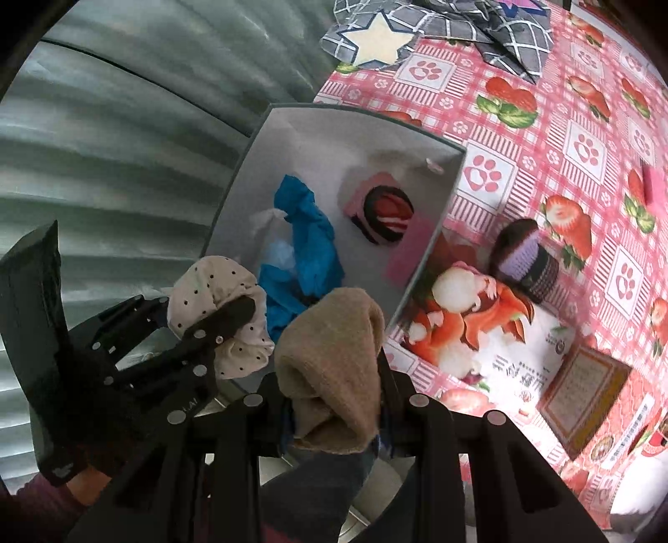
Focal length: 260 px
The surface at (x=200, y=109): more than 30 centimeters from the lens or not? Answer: Yes.
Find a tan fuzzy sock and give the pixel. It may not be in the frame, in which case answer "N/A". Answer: (x=334, y=359)
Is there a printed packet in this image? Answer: Yes.
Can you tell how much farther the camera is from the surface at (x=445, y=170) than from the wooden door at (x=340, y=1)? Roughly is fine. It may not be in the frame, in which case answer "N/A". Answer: N/A
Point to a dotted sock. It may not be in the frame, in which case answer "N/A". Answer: (x=216, y=309)
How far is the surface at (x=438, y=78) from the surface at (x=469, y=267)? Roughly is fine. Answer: Roughly 25 centimeters.
